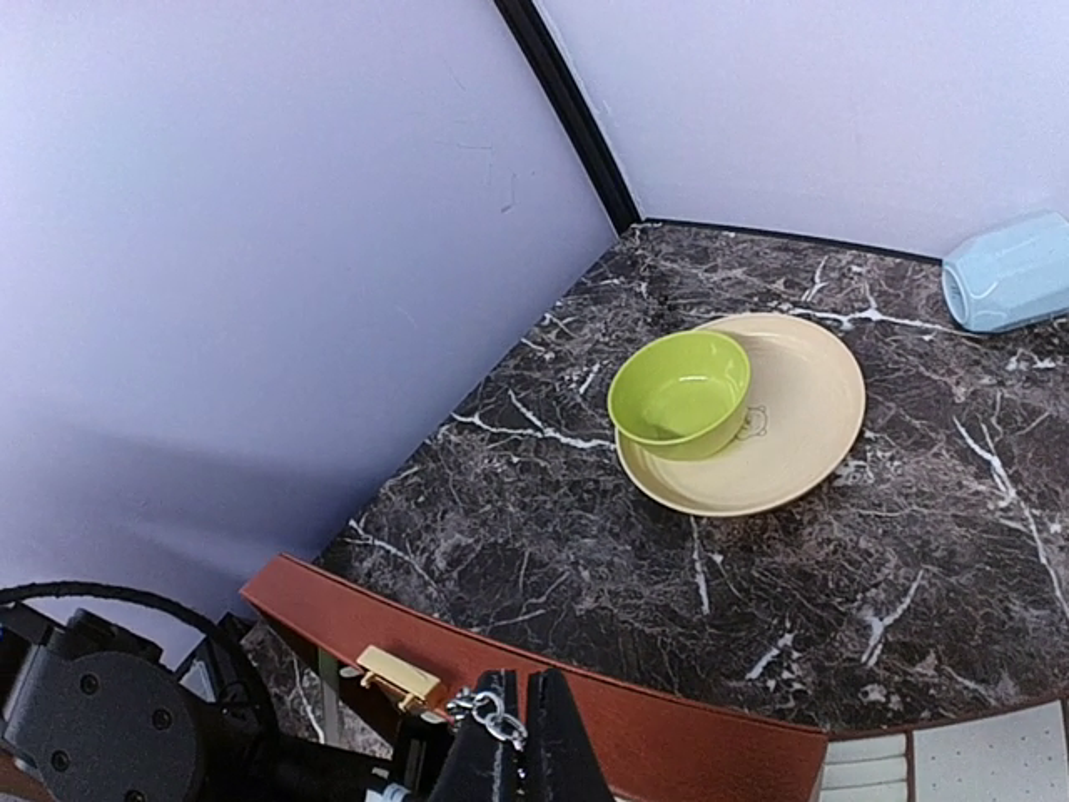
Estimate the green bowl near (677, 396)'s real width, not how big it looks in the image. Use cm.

10.7

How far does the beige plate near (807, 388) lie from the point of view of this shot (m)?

0.409

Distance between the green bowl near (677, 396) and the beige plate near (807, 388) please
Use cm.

10.7

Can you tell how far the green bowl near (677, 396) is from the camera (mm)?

457

